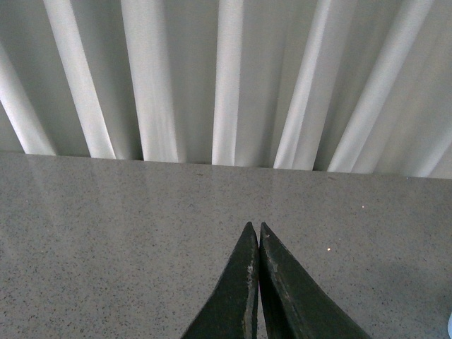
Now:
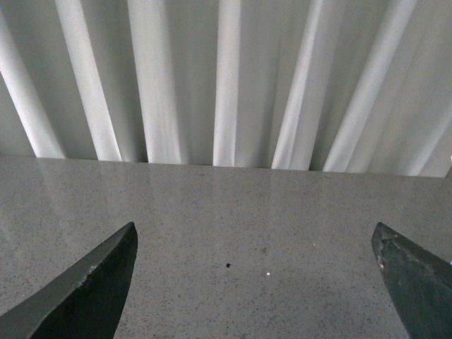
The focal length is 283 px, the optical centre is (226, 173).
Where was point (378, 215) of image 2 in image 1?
[386, 220]
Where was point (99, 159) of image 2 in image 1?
[92, 156]
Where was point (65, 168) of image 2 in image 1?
[55, 166]
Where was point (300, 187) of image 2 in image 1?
[304, 189]
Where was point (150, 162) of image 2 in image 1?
[146, 159]
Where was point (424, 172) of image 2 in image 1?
[434, 173]
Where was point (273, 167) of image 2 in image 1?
[275, 167]
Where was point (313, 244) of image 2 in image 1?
[318, 254]
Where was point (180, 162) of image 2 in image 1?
[177, 160]
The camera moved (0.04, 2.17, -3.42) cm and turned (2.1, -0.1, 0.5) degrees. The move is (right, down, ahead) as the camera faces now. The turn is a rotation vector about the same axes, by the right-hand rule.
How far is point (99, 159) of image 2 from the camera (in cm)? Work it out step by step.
In image 1: (92, 156)
Lens distortion: small
With the camera's turn undone = (92, 156) rotated by (-2.1, 0.1, -0.5) degrees = (93, 168)
Parallax in y = 168 - 159 = 9 px, too small to triangulate
Depth by eye ~ 67.8 cm
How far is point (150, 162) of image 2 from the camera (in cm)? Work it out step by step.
In image 1: (146, 159)
Lens distortion: small
With the camera's turn undone = (146, 159) rotated by (-2.1, 0.1, -0.5) degrees = (147, 170)
Parallax in y = 170 - 162 = 8 px, too small to triangulate
Depth by eye ~ 67.8 cm
